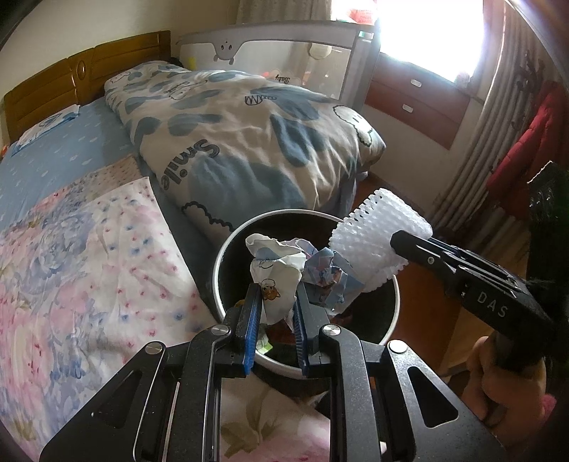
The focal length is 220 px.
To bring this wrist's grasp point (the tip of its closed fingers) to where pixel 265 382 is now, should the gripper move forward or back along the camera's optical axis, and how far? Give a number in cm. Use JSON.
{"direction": "forward", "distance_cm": 2.6}

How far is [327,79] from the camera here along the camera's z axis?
67.6cm

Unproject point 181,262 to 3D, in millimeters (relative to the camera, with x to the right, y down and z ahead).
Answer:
(-108, 34, 239)

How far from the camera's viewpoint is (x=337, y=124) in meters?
0.470

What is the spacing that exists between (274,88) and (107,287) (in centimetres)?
68.1

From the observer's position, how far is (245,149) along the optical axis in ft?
1.330

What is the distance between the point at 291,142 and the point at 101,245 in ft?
1.246

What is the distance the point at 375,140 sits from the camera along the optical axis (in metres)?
0.515

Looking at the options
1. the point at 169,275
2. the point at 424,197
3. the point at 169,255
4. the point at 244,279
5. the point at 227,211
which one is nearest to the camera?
the point at 169,275

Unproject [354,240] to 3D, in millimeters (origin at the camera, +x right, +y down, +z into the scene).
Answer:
(62, 6, 162)

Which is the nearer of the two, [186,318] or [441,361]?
[186,318]

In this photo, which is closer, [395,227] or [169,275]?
[395,227]

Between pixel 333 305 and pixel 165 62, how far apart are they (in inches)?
88.37

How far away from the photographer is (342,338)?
72mm

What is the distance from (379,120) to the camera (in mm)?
1238

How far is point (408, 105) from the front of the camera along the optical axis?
1.020 m

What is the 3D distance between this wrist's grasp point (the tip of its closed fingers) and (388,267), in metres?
0.098

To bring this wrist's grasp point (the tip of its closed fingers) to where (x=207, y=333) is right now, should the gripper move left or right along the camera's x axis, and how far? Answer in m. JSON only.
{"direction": "left", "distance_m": 0.025}

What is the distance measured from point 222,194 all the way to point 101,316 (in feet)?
0.872

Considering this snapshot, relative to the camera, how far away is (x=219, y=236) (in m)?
0.357

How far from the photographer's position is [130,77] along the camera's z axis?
1.129 metres

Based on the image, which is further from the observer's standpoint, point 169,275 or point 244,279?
point 244,279

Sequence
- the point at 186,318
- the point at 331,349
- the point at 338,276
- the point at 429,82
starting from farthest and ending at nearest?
1. the point at 429,82
2. the point at 186,318
3. the point at 338,276
4. the point at 331,349

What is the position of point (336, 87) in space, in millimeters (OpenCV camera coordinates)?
(236, -550, 673)

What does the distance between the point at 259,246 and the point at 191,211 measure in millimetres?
286

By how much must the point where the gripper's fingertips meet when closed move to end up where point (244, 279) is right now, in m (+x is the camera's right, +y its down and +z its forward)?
(-0.036, 0.022, 0.136)

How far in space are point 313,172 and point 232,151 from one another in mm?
161
